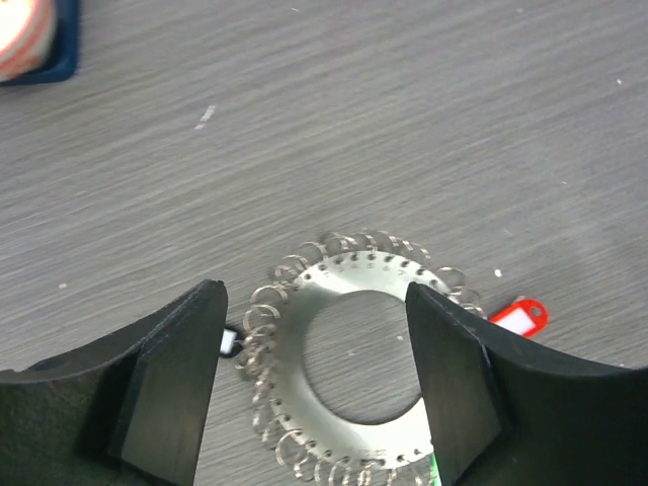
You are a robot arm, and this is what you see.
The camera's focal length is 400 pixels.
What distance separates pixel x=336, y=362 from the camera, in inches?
10.3 in
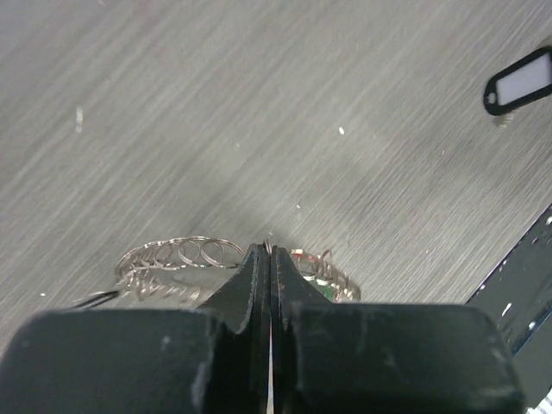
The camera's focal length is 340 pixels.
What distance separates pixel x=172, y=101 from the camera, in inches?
12.1 in
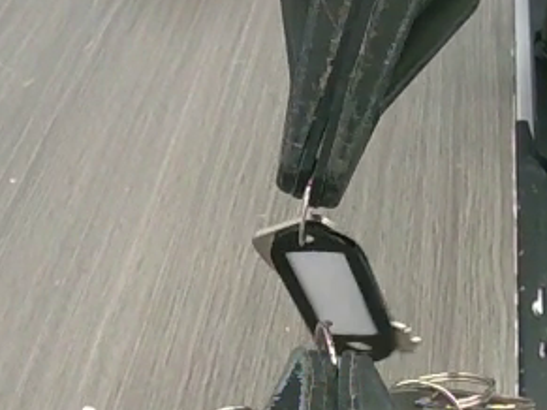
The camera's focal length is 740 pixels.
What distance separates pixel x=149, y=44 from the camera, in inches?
20.9 in
